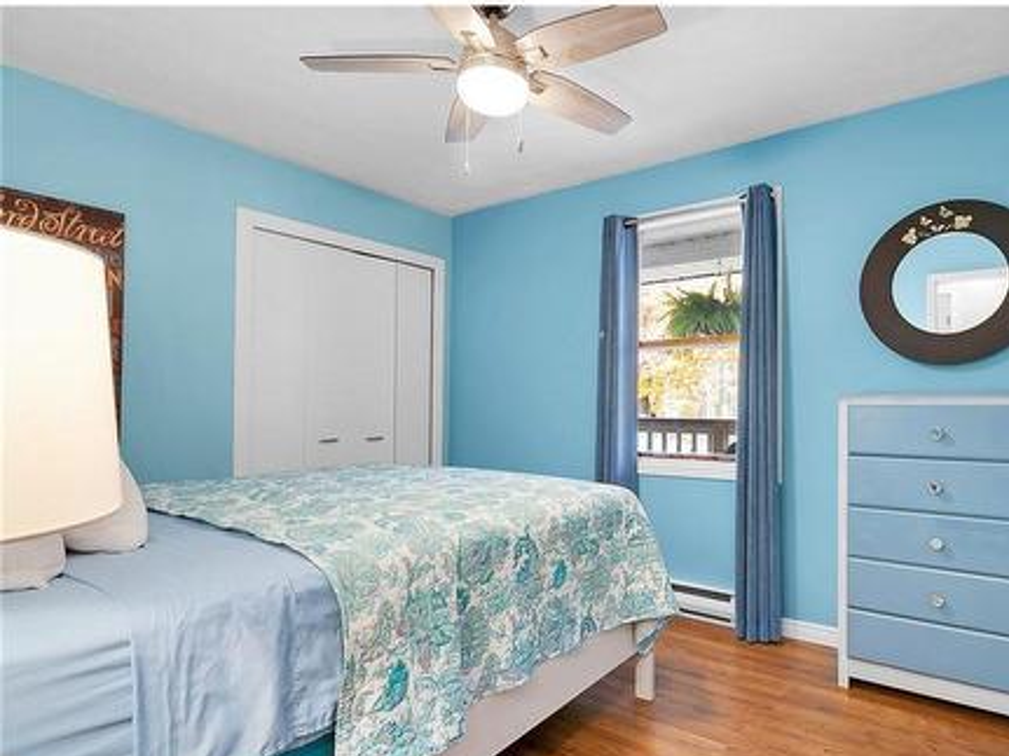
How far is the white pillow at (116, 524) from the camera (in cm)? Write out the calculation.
Opposite edges: (121, 463), (121, 552)
Real span ~ 19.5 cm
Apparent span = 552 - 463 = 89 px
Focal length ~ 600 px
Depth = focal length * real span / apparent span = 600 * 19.5 / 89 = 131.5 cm
